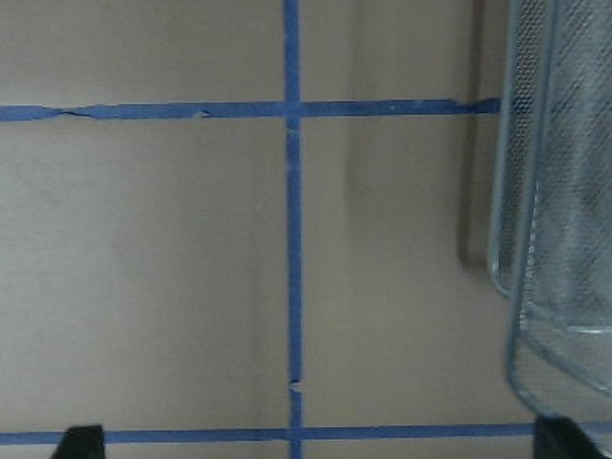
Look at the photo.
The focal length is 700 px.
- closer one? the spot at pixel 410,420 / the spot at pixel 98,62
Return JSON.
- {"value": "spot at pixel 98,62"}
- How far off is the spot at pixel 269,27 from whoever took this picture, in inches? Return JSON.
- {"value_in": 17.1}
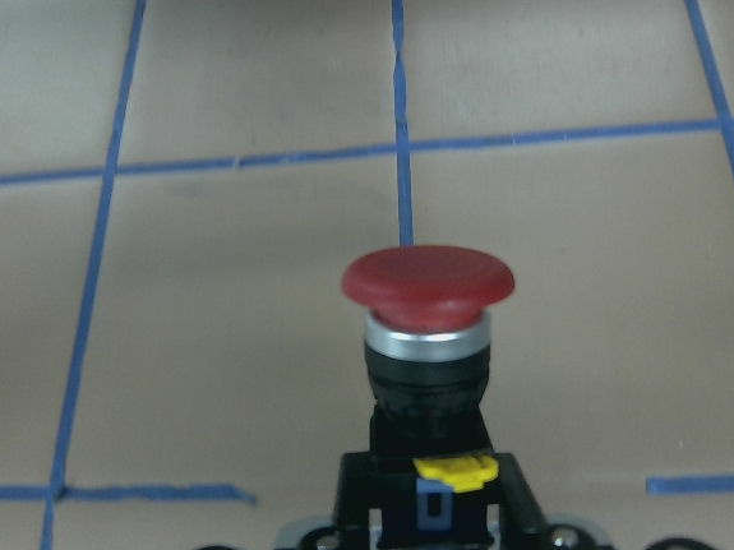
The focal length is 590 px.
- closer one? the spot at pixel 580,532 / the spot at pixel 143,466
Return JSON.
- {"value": "spot at pixel 580,532"}
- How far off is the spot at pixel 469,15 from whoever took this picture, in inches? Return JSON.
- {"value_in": 20.7}
